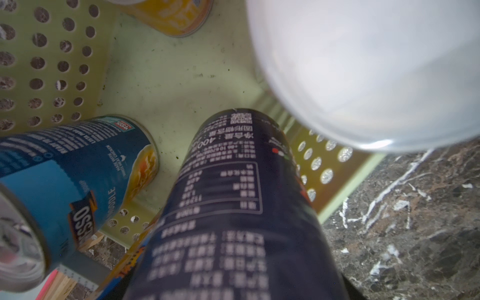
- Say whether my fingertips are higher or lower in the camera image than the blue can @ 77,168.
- lower
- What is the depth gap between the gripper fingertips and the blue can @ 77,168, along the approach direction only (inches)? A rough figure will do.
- 1in
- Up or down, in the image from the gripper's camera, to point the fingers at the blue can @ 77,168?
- up
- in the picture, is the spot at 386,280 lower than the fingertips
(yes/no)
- yes
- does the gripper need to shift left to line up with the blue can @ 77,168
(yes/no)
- yes
